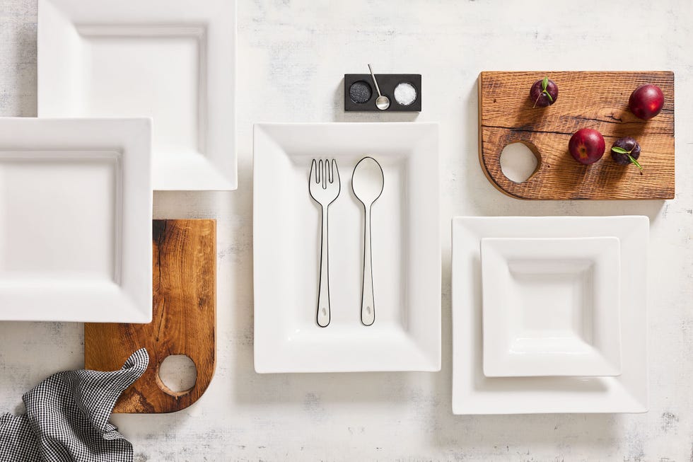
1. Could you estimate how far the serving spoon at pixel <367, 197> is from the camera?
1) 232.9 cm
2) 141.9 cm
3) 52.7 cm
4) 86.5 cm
4
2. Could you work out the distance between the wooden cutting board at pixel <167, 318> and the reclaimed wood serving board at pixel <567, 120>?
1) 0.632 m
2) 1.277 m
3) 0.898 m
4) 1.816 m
1
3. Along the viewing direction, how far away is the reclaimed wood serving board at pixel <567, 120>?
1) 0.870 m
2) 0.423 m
1
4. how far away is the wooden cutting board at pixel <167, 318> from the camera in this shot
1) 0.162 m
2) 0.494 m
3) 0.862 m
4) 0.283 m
3
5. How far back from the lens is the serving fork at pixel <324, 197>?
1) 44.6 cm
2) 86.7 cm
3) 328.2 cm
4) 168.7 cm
2
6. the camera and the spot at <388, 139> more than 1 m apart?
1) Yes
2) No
2
